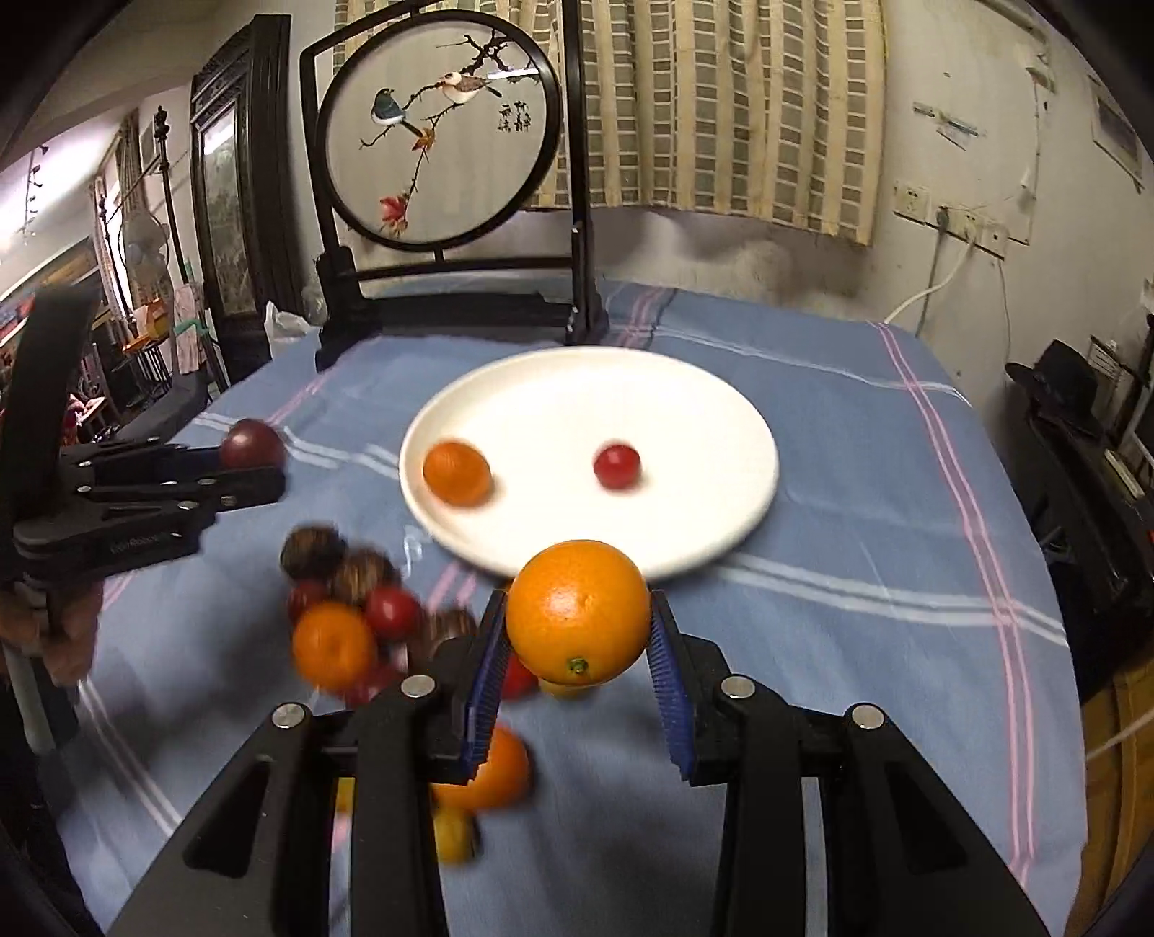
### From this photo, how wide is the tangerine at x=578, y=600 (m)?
0.035 m

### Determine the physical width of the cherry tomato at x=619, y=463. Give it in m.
It's about 0.029 m across.

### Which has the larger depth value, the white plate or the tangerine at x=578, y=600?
I think the white plate.

